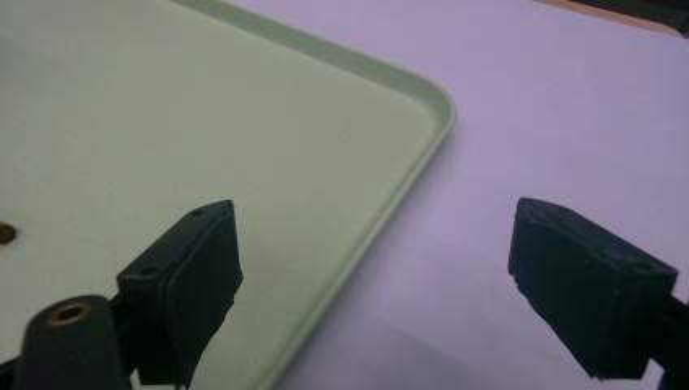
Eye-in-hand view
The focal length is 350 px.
1. Which is the more faraway one, point [459, 46] or point [111, 121]?
point [459, 46]
2. Report the depth value at point [241, 31]. (Unit: m) Just the number.
0.247
3. From point [645, 231], how far is point [91, 213] in m? Just the number.
0.247
4. How far is point [421, 288] from point [663, 330] in m? Just the number.
0.080
5. So is point [421, 288] further from the camera than 0.07 meters, would you say? Reply YES or NO.
YES.
6. I'd like the distance from the camera to point [663, 330]. (Unit: m) Just the number.
0.062
7. What's the depth of point [91, 213] in this frame in m? Just the number.
0.143
